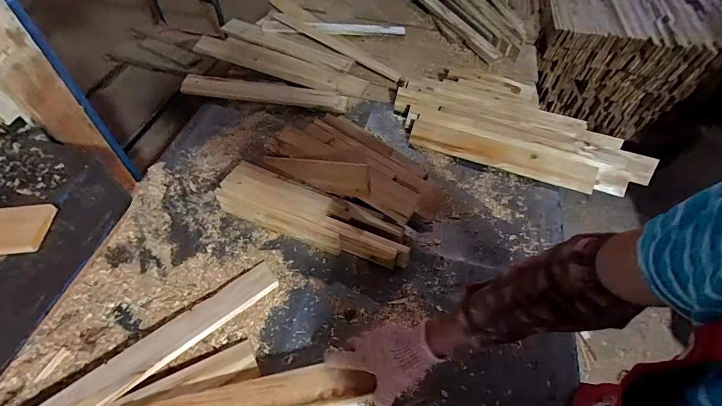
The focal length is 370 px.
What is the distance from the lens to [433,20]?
1280mm

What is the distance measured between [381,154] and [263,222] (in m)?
0.31

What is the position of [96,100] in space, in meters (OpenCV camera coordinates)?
(-1.457, -0.563, 2.010)

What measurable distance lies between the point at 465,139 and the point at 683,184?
50.56 inches

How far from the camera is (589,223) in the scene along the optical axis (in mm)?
1669

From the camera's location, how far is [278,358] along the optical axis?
25.41 inches

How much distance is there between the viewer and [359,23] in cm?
130.1

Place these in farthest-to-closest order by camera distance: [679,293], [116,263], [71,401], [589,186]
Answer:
1. [589,186]
2. [116,263]
3. [71,401]
4. [679,293]

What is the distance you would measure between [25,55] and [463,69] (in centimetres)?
100.3

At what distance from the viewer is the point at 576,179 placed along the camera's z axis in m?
0.87

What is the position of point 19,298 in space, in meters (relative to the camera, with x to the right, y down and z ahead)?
(-0.470, 0.131, 0.503)

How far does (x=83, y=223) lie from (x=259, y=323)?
332 mm

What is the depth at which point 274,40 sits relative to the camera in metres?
1.19

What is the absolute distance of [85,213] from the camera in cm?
57.9

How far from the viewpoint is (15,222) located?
0.48m

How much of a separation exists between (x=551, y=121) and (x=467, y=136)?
0.21 m

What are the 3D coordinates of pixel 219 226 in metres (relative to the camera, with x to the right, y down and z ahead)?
(-0.315, 0.053, 0.811)

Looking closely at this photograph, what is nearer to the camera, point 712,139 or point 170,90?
point 712,139

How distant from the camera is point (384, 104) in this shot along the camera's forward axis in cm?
107.8

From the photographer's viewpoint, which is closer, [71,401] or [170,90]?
[71,401]

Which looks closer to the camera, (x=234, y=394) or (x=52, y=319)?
(x=234, y=394)

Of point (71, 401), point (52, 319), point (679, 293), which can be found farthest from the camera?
point (52, 319)

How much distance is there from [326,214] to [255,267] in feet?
0.60
